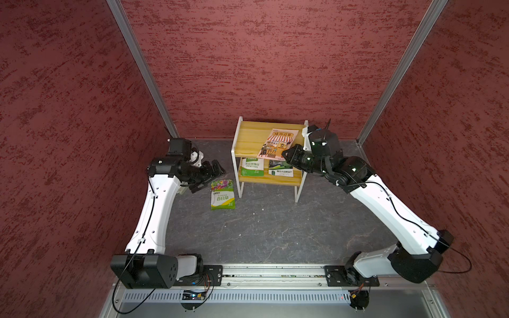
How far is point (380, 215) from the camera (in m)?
0.445
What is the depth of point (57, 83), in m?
0.529
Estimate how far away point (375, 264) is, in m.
0.557
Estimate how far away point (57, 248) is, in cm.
53.4
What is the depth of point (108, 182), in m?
0.707
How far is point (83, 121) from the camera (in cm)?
60.6
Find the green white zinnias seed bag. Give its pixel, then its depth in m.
(223, 194), 0.973 m
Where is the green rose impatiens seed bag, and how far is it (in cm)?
(250, 166), 89.2 cm
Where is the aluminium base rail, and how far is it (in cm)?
(267, 290), 74.9 cm
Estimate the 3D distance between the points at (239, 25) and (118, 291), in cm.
112.9
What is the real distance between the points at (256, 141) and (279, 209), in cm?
37.6
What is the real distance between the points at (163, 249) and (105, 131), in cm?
53.3
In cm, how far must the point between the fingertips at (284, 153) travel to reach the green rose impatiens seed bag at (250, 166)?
25.1
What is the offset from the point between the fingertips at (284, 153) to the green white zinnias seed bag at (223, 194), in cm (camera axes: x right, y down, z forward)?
-27.4, 20.2, 28.7
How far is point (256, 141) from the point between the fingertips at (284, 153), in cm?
13.6
